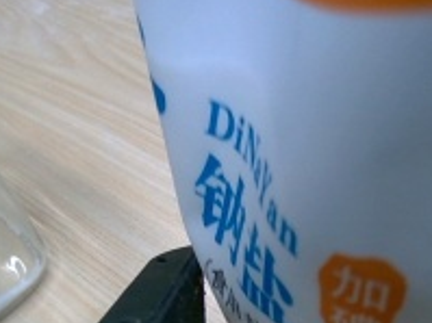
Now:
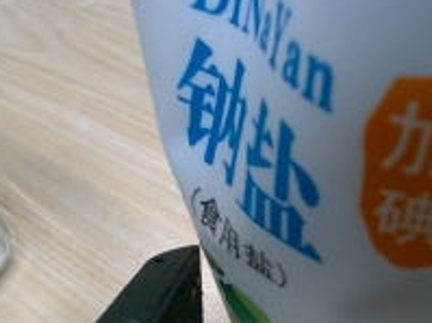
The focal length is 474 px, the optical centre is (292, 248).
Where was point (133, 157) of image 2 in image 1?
[155, 173]
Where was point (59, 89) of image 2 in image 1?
[86, 105]
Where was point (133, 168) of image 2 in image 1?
[155, 184]
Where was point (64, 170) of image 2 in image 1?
[92, 185]
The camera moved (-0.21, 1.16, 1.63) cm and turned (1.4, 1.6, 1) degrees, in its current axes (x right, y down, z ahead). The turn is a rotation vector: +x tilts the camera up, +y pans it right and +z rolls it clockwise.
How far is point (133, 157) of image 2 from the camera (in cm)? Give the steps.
Match in image 1: (155, 173)
Lens distortion: small
With the camera's turn undone = (155, 173) rotated by (-1.4, -1.6, -1) degrees = (140, 187)
Shift in y = 187 - 157 = 30 px
Pixels from centre = 187 - 248 = -61 px
Depth = (focal length * move down - pixels from centre * move ahead) / shift = (474 * 1.16 - (-61) * 1.63) / 30 = (549.84 - (-99.43)) / 30 = 649.27 / 30 = 21.6 cm
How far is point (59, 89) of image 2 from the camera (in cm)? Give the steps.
Match in image 1: (86, 105)
Lens distortion: small
With the camera's turn undone = (86, 105) rotated by (-1.4, -1.6, -1) degrees = (69, 120)
Shift in y = 120 - 89 = 31 px
Pixels from centre = 120 - 248 = -128 px
Depth = (focal length * move down - pixels from centre * move ahead) / shift = (474 * 1.16 - (-128) * 1.63) / 31 = (549.84 - (-208.64)) / 31 = 758.48 / 31 = 24.5 cm
